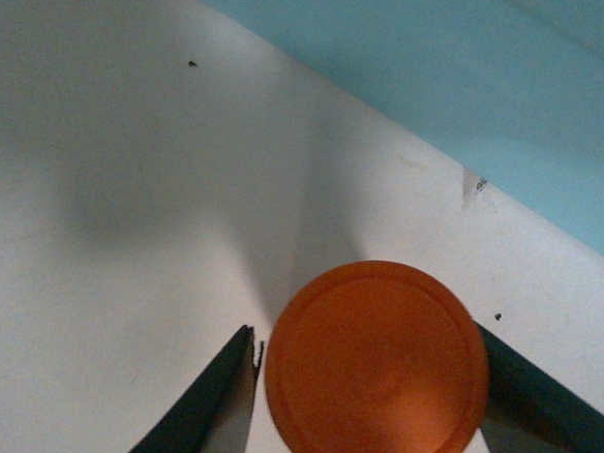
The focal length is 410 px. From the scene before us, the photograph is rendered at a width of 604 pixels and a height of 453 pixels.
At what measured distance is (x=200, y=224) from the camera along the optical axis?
0.165 m

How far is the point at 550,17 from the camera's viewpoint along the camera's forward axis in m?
0.088

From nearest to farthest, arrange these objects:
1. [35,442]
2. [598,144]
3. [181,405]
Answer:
[181,405] < [598,144] < [35,442]

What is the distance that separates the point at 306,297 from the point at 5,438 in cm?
14.2

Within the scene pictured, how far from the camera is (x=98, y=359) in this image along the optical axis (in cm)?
15.4

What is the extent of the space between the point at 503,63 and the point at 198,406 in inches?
4.39

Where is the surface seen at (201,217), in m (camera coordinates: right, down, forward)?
(-0.040, -0.003, 0.165)

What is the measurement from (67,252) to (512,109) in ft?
0.545

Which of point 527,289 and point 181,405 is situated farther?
point 527,289

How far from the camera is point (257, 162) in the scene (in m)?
0.172

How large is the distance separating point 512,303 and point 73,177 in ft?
0.609

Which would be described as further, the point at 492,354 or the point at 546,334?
the point at 546,334

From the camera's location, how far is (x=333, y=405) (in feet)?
0.271

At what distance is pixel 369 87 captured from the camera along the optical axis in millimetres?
163

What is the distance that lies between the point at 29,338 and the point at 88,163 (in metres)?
0.071

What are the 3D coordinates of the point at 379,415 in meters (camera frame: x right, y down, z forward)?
(0.016, 0.039, 0.083)

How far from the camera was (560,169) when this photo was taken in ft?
0.450

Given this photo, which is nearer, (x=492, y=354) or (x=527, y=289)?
(x=492, y=354)

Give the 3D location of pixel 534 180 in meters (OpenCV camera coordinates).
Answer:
(0.086, -0.017, 0.151)

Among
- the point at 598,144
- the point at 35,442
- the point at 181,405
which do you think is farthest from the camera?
the point at 35,442

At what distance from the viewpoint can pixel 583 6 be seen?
8.2 cm

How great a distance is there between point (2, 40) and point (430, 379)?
21.4cm

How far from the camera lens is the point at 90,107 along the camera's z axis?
173 millimetres
